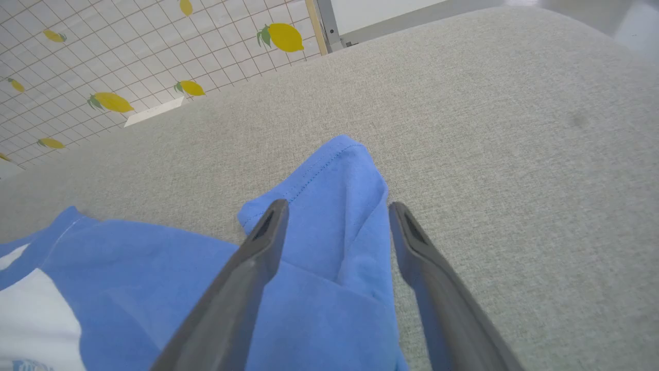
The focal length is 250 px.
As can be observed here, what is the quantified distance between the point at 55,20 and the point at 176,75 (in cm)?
29.4

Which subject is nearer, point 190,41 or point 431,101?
point 431,101

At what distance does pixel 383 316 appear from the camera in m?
0.116

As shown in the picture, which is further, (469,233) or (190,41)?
(190,41)

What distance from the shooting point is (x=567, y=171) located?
14.4cm

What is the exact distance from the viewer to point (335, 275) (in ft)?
0.442

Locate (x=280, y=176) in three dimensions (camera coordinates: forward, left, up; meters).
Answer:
(0.188, 0.036, 0.005)

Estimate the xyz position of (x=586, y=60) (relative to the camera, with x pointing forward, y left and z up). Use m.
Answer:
(0.195, -0.208, 0.101)

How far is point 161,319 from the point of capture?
140 millimetres

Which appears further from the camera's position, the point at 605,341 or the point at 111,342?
the point at 111,342

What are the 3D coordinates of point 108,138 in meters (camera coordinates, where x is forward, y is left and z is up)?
(0.314, 0.280, 0.058)

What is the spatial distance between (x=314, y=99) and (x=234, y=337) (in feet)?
0.703

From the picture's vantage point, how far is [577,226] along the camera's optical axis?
0.126m

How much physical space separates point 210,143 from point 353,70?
0.157m

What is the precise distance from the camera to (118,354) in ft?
0.444

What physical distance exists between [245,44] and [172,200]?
0.659 m

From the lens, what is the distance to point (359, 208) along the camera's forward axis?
15.0 cm

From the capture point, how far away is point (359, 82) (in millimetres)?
239

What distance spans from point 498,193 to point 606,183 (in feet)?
0.194

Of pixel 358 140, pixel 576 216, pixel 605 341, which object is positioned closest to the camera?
pixel 605 341

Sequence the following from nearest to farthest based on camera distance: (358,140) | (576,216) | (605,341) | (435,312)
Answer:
1. (435,312)
2. (605,341)
3. (576,216)
4. (358,140)

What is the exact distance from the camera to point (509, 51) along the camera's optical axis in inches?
8.60

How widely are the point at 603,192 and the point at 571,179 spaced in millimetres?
16
